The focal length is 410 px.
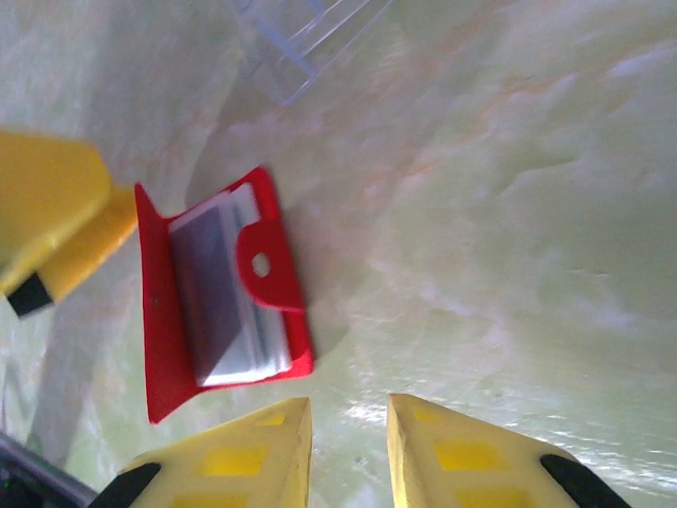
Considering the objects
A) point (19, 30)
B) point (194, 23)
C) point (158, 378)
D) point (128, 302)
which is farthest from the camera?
point (19, 30)

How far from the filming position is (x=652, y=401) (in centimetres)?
12.7

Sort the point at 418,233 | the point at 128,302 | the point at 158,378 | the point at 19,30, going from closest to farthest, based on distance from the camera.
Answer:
1. the point at 418,233
2. the point at 158,378
3. the point at 128,302
4. the point at 19,30

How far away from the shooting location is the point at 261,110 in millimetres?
214

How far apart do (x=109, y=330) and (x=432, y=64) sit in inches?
11.32

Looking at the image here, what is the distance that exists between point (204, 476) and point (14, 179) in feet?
0.263

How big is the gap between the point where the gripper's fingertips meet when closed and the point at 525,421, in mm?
88

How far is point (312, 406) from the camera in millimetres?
202

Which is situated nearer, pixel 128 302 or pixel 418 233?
pixel 418 233

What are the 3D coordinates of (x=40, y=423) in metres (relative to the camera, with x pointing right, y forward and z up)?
(-0.283, 0.383, -0.159)

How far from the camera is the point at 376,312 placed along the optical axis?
0.593 ft

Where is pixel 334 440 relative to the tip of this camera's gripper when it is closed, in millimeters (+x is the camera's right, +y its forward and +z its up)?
(-5, 102, -52)

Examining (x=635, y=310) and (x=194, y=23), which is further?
(x=194, y=23)

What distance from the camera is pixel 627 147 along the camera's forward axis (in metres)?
0.129

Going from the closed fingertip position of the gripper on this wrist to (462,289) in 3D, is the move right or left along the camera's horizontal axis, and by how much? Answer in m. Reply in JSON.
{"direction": "right", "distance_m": 0.045}

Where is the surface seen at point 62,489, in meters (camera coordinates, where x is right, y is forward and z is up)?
(-0.247, 0.362, -0.208)

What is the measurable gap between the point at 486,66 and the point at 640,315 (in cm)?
10.1

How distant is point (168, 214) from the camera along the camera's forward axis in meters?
0.261

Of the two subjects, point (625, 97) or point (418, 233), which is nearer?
point (625, 97)

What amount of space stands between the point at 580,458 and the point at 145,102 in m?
0.303

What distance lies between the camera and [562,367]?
0.462 ft

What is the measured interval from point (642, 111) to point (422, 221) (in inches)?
3.13

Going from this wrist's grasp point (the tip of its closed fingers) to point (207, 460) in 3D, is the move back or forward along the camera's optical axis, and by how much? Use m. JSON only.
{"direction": "back", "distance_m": 0.023}

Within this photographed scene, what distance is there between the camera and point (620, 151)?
130 mm

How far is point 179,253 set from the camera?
23.8cm

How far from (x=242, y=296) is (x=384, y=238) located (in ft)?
0.267

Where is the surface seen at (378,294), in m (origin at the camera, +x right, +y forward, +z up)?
(0.016, 0.180, -0.017)
